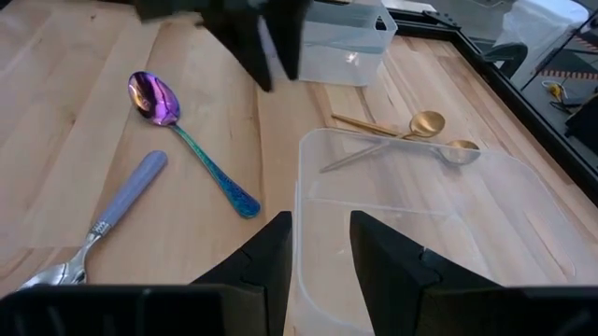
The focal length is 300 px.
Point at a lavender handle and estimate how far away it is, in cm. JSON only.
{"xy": [154, 161], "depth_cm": 27.7}
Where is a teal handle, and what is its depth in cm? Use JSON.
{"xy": [246, 204], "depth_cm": 26.6}
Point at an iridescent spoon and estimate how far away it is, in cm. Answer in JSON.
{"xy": [154, 101], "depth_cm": 30.5}
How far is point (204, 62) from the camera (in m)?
0.40
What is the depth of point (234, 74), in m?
0.40
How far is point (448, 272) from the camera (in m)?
0.06
